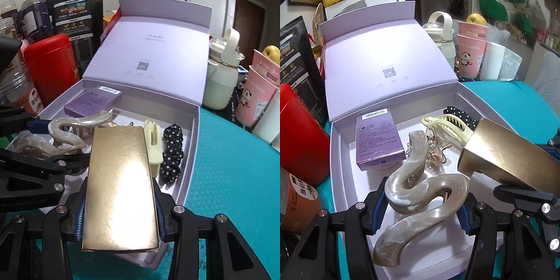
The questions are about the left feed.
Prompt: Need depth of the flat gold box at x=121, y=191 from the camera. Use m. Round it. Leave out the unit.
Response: 0.09

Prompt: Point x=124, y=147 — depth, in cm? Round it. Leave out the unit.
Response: 11

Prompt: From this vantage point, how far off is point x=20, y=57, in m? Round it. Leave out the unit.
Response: 0.17

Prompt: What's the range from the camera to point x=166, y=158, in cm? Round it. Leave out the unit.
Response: 19

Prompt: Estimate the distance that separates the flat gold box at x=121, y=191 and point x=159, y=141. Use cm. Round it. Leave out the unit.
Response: 11

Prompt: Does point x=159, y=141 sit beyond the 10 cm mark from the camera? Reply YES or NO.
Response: YES

